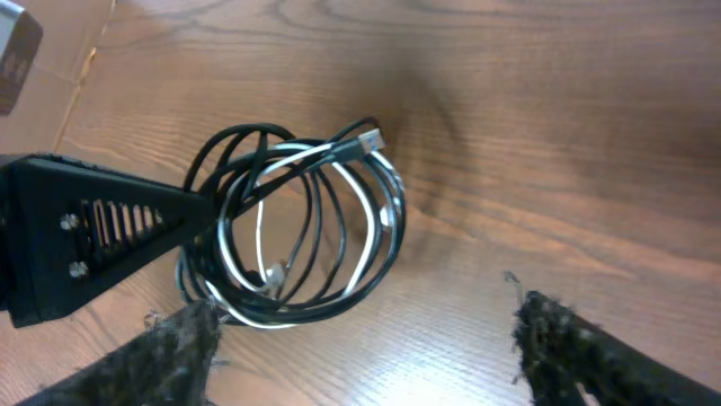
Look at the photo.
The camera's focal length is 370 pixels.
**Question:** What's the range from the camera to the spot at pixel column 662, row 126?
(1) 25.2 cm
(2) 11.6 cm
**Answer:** (1)

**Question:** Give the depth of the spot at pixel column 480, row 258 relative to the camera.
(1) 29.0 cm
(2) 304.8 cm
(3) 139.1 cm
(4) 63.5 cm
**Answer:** (1)

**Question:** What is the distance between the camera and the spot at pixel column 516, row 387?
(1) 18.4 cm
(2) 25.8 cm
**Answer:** (2)

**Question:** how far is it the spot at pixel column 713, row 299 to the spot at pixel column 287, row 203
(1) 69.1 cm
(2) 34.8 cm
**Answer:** (2)

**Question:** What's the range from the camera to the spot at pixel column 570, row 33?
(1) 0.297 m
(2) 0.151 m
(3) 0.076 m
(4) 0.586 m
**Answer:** (1)

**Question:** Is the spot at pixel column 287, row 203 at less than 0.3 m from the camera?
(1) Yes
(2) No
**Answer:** (2)

